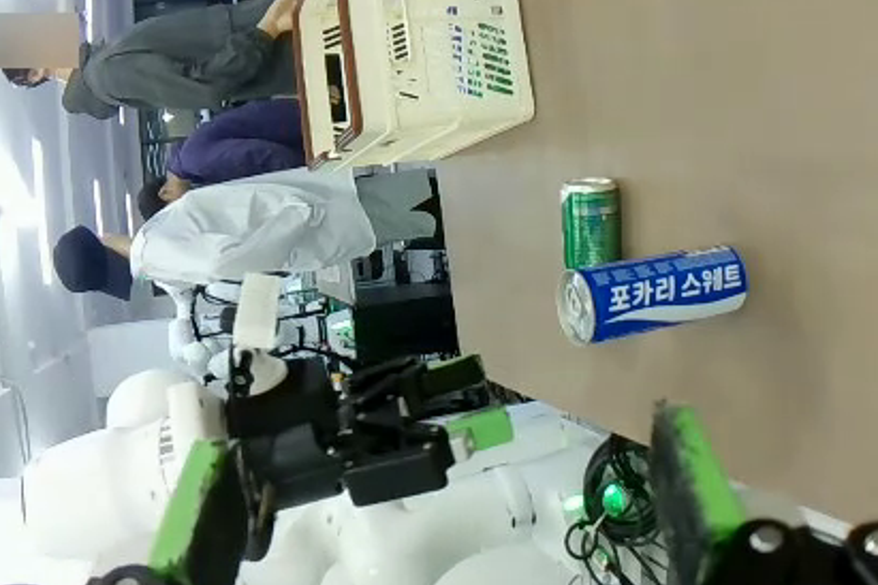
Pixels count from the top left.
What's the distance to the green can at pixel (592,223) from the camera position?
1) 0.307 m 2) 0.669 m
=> 2) 0.669 m
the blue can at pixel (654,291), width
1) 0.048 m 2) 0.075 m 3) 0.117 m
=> 1) 0.048 m
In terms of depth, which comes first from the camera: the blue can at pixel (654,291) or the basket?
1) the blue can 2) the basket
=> 1) the blue can
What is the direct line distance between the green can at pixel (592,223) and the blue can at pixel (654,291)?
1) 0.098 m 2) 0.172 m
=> 2) 0.172 m
